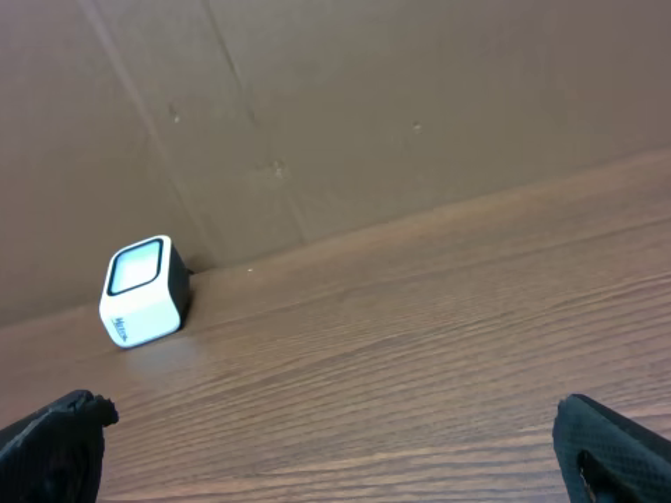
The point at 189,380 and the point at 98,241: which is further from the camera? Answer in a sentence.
Seen from the camera, of the point at 189,380 and the point at 98,241 the further one is the point at 98,241.
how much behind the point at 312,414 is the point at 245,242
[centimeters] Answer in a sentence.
With the point at 312,414 set to zero depth, the point at 245,242 sits at 32.5 cm.
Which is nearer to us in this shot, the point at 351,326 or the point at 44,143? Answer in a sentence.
Looking at the point at 351,326 and the point at 44,143, what sits nearer the lens is the point at 351,326.
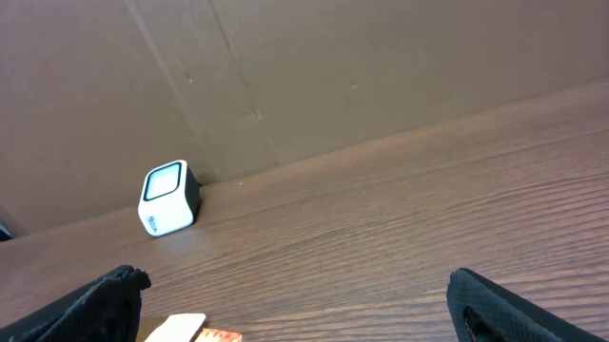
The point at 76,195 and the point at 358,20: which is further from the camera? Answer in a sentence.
Seen from the camera, of the point at 76,195 and the point at 358,20 the further one is the point at 76,195.
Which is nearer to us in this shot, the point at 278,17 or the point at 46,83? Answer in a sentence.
Looking at the point at 278,17 and the point at 46,83, what sits nearer the lens is the point at 278,17.
